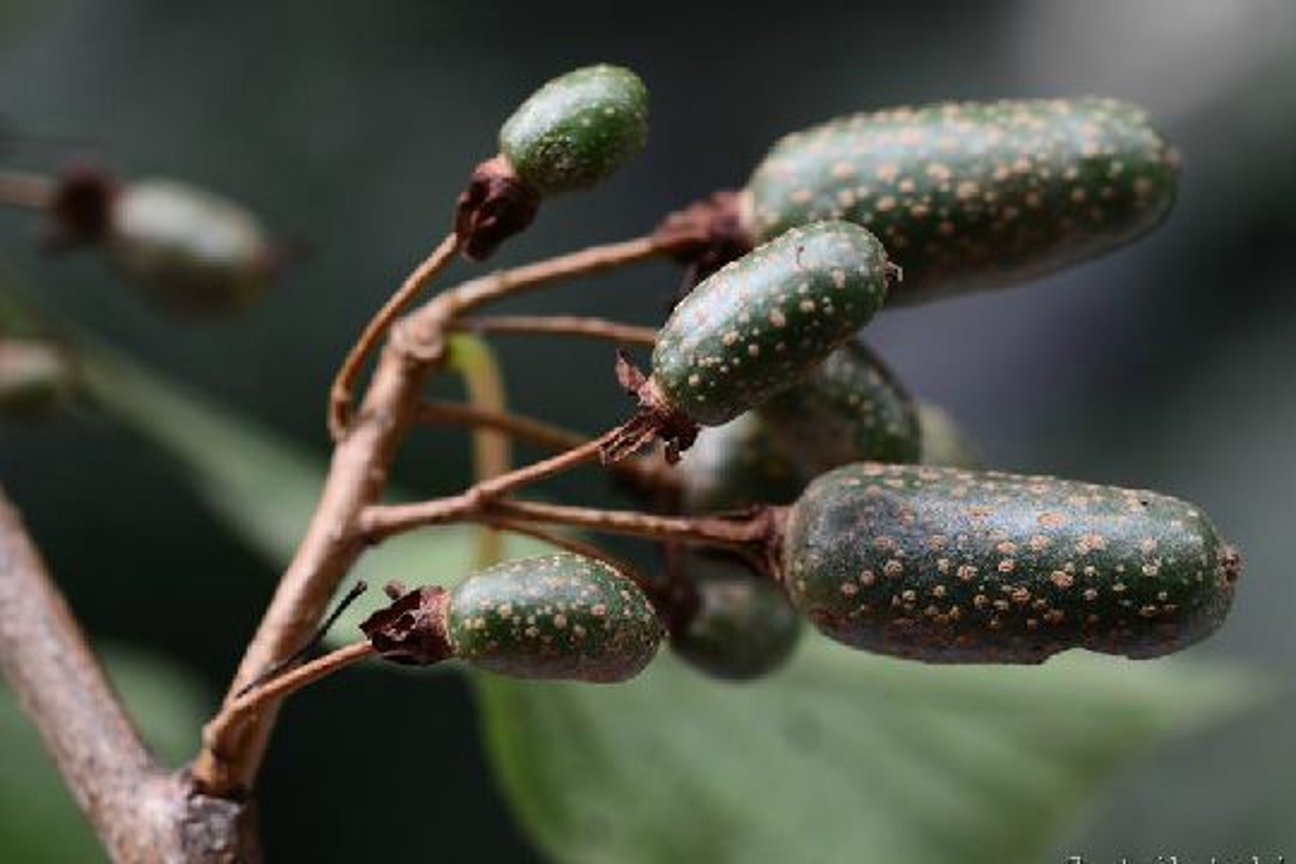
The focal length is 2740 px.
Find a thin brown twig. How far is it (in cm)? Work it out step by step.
Location: (366, 488)
Endpoints: (193, 771), (610, 243)
Size in the image = sqrt((610 - 193)**2 + (771 - 243)**2) = 673 px
Real size ~ 3.3 cm
Depth = focal length * real size / size in the image = 2740 * 3.3 / 673 = 13.4 cm
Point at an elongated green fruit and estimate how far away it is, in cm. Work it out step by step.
Location: (999, 565)
Endpoints: (783, 550), (1234, 579)
Size in the image = sqrt((1234 - 783)**2 + (579 - 550)**2) = 452 px
Real size ~ 2.0 cm
Depth = focal length * real size / size in the image = 2740 * 2.0 / 452 = 12.1 cm
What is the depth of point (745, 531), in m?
0.130
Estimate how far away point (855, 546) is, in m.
0.123
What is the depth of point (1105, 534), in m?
0.120
